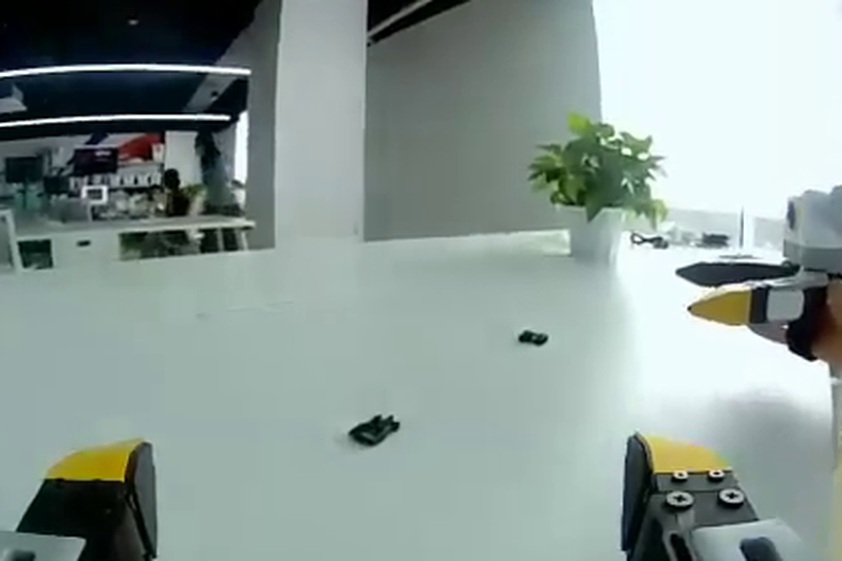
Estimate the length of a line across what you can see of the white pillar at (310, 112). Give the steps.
Physical size ≈ 90.5 cm
Edge pixels: (250, 111), (365, 113)
Size in the image = √((365 − 250)² + (113 − 111)²) = 115 px
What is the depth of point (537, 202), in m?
2.685
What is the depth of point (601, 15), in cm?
215.8
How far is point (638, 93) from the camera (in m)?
2.079
